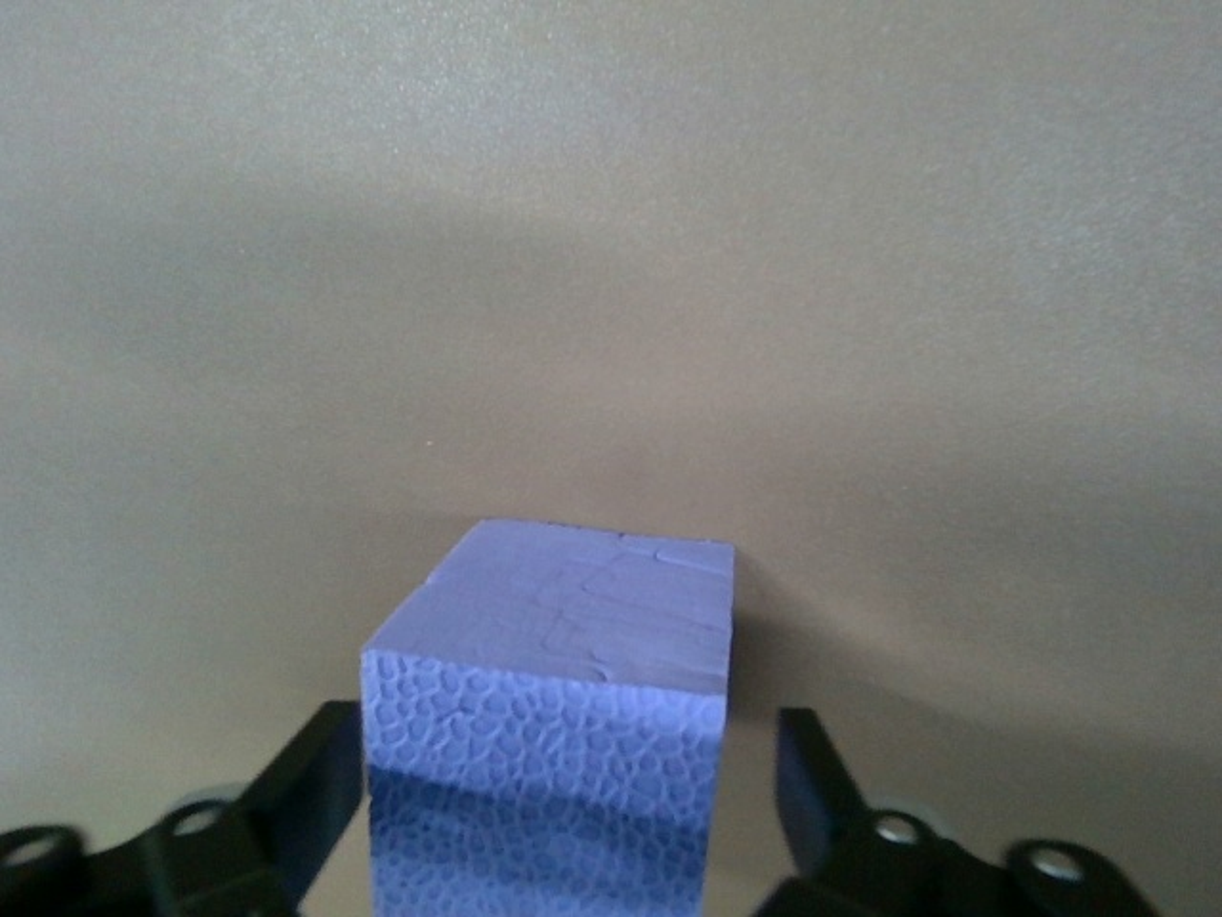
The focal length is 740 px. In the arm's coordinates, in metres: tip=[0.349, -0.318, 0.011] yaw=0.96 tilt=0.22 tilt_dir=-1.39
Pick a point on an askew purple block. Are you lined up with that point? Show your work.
Askew purple block: pixel (545, 682)
Spot straight below the gripper: (570, 746)
Gap right in the picture ≈ 0.006 m (as if seen from straight overhead; perspective puts the point's pixel left of the landing spot)
Gap up in the picture ≈ 0.041 m
Picture right, in the arm's axes = (cos(yaw), sin(yaw)) = (cos(0.96), sin(0.96)) = (0.574, 0.819)
Picture up, in the arm's axes = (-sin(yaw), cos(yaw)) = (-0.819, 0.574)
Move = gap right * picture right + gap up * picture up = 0.006 * (0.574, 0.819) + 0.041 * (-0.819, 0.574) = (-0.030, 0.028) m
New position = tip + move = (0.349, -0.318) + (-0.030, 0.028) = (0.319, -0.290) m
Length of the move = sqrt((-0.030)^2 + 0.028^2) = 0.041 m
Lined up (within 0.02 m)? 0.041 >= 0.02, so no
